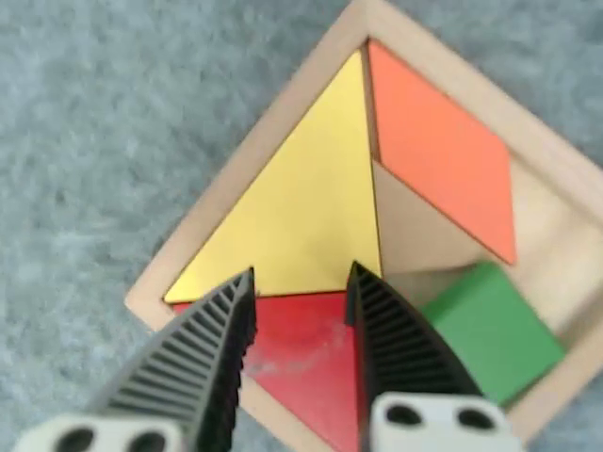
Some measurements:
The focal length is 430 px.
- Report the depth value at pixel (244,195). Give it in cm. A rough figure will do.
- Roughly 10cm.
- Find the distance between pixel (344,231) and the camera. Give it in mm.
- Roughly 102mm.
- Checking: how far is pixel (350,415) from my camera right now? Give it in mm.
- Roughly 111mm.
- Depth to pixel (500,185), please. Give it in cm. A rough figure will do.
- Roughly 10cm.
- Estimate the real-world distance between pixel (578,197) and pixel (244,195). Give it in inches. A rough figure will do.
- Roughly 3in.
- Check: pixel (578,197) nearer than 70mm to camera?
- No.
